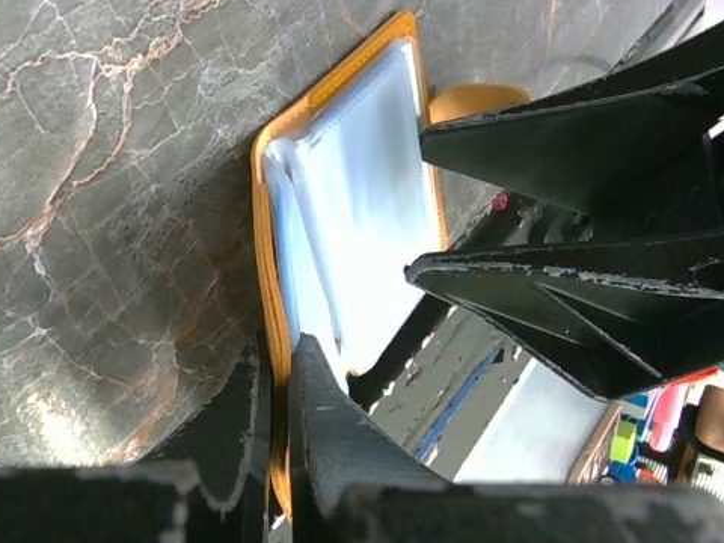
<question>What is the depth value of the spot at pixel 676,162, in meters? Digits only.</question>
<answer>0.227</answer>
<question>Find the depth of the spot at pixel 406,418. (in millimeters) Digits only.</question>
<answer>305</answer>
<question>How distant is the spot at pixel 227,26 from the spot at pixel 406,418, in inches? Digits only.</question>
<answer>8.0</answer>
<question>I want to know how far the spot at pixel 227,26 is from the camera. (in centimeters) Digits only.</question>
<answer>15.4</answer>
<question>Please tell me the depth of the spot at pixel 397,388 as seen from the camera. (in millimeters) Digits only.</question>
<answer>288</answer>
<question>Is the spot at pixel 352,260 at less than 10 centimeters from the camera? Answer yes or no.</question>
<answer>No.</answer>
